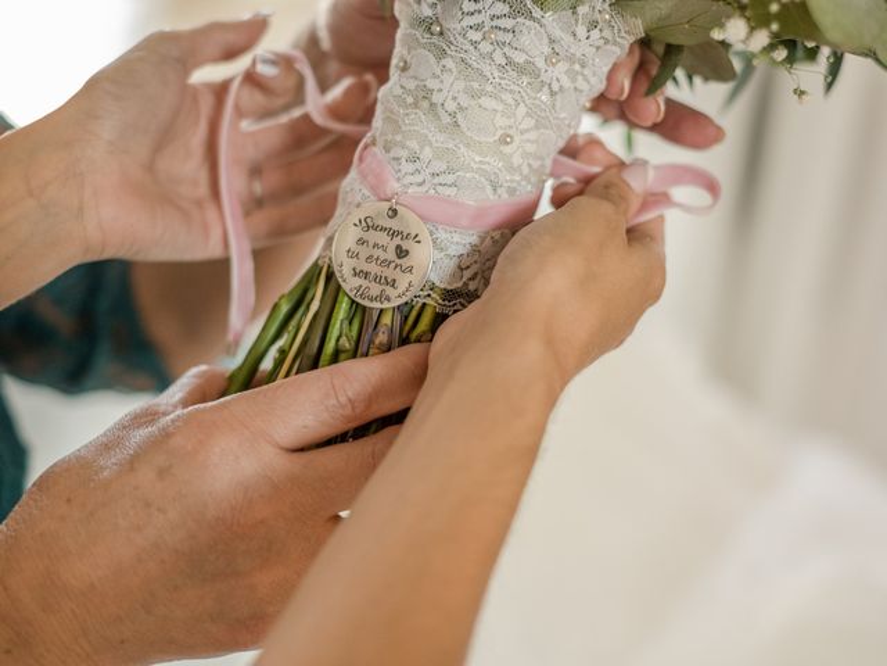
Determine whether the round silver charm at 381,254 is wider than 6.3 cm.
nope

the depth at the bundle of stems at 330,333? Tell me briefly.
About 43.9 cm.

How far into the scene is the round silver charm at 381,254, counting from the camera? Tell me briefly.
Approximately 42.9 cm.

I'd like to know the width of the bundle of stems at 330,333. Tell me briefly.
roughly 6.4 cm

